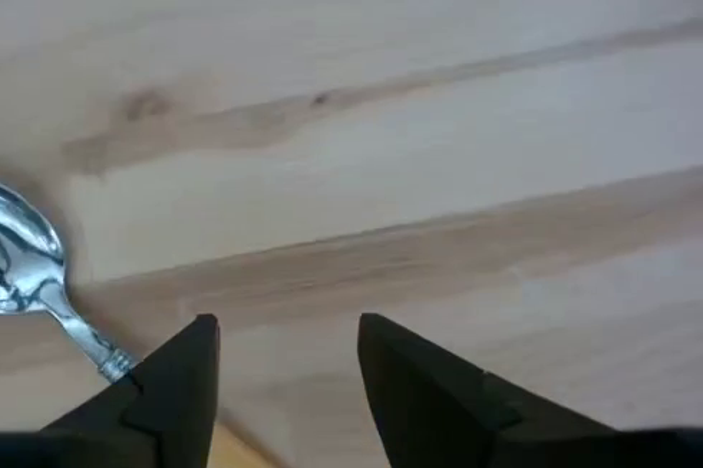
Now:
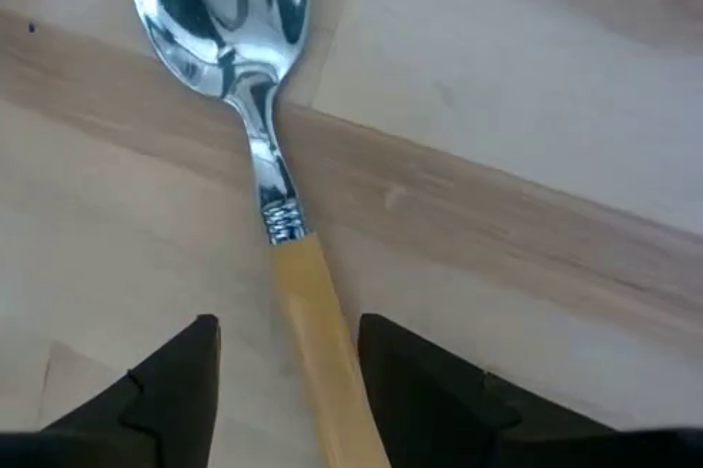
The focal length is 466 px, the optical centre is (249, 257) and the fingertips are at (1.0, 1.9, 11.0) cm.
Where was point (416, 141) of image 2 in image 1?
[173, 265]
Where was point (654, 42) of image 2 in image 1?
[265, 142]
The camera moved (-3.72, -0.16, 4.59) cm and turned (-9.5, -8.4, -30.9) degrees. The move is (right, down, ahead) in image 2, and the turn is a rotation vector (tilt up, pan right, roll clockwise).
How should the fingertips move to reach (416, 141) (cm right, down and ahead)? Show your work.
Same point in image 1: (173, 265)
Lens distortion: small
Without the rotation = (173, 265) rotated by (9.5, 8.4, 30.9) degrees = (265, 169)
Shift in x = 265 − 416 = -151 px
Pixels from centre = 265 − 249 = 16 px
Depth = (focal length × move right − pixels from centre × move ahead) ÷ shift = (466 × (-3.72) − 16 × 4.59) ÷ (-151) = (-1733.52 − 73.44) ÷ (-151) = -1806.96 ÷ (-151) = 12.0 cm
Right of the camera = (x − centre x) × depth ÷ focal length = (416 − 249) × 12.0 ÷ 466 = 4.3 cm
Down from the camera = (y − centre y) × depth ÷ focal length = (141 − 257) × 12.0 ÷ 466 = -3.0 cm
From the fingertips = (right, down, depth) − fingertips = (4.3, -3.0, 12.0) − (1.0, 1.9, 11.0) = (3.3, -4.9, 1.0) cm
Is that point where the fingertips would close? no
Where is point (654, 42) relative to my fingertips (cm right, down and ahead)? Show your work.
Same point in image 1: (265, 142)
Lens distortion: small
Without the rotation = (265, 142) rotated by (9.5, 8.4, 30.9) degrees = (417, 101)
Shift in x = 417 − 654 = -237 px
Pixels from centre = 417 − 249 = 168 px
Depth = (focal length × move right − pixels from centre × move ahead) ÷ shift = (466 × (-3.72) − 168 × 4.59) ÷ (-237) = (-1733.52 − 771.12) ÷ (-237) = -2504.64 ÷ (-237) = 10.6 cm
Right of the camera ≈ 9.4 cm
Down from the camera ≈ -4.9 cm
From the fingertips = (right, down, depth) − fingertips = (9.4, -4.9, 10.6) − (1.0, 1.9, 11.0) = (8.4, -6.8, -0.4) cm
Is that point where the fingertips would close? no
